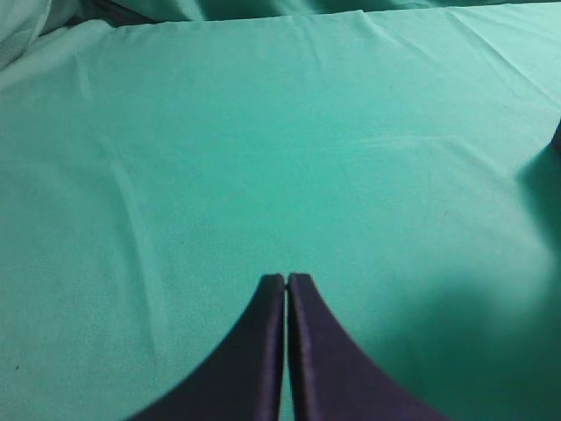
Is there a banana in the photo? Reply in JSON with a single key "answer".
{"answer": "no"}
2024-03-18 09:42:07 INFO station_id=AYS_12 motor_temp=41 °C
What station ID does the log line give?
The station ID in the log line is AYS_12.
Estimate the camera's range to the bare green table at (264, 132).
406 millimetres
camera to the surface at (24, 124) distance pls
426 millimetres
Find the distance between the surface at (550, 262) and the camera.
284 millimetres
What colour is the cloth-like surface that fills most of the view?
Green
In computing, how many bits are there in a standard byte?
Eight bits
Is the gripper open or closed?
The gripper looks closed, or very nearly so.
